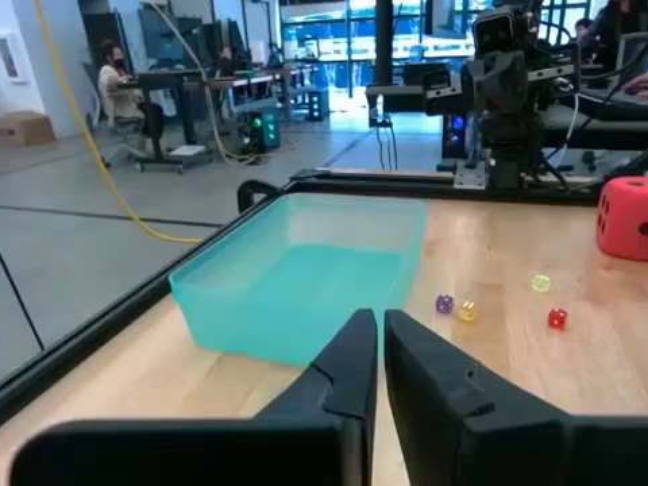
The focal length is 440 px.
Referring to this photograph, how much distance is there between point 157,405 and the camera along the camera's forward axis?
328 millimetres

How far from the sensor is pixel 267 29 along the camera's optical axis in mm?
4783

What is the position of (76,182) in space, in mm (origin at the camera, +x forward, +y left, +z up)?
(4366, 2438, 590)

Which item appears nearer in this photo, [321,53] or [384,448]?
[384,448]

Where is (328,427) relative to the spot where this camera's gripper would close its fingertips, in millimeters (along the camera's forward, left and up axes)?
(-74, 13, 5)

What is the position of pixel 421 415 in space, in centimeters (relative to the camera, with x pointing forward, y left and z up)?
(7.5, -1.7, -3.0)

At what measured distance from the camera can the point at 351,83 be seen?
4796 mm

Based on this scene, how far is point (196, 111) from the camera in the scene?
4.90m

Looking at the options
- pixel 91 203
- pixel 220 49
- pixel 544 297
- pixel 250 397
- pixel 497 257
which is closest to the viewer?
pixel 250 397

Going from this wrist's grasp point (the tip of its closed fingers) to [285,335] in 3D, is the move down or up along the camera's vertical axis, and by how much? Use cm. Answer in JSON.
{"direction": "down", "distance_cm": 5.4}

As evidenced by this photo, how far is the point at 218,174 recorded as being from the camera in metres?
4.35

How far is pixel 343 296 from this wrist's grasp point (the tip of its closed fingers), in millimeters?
350

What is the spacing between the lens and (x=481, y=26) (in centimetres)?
51.5

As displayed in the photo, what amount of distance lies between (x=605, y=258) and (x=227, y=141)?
4.73 meters

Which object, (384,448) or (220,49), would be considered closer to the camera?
(384,448)

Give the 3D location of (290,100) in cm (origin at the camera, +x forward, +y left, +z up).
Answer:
(514.2, 38.3, 166.1)

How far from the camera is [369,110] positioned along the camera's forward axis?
1.24m

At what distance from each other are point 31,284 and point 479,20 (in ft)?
8.79

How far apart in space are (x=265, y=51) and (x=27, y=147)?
342.8 cm

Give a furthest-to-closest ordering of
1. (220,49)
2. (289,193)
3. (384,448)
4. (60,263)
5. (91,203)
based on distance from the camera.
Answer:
(220,49) > (91,203) > (60,263) > (289,193) > (384,448)

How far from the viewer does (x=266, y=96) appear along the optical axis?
196.69 inches

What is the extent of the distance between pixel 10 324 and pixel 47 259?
762 mm

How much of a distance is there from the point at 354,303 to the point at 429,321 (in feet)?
0.26

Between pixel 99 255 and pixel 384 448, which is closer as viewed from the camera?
pixel 384 448

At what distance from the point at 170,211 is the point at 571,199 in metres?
3.18

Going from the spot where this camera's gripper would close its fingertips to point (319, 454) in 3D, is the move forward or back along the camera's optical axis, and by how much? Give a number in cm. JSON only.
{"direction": "back", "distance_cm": 7.3}

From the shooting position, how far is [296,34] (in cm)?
475.6
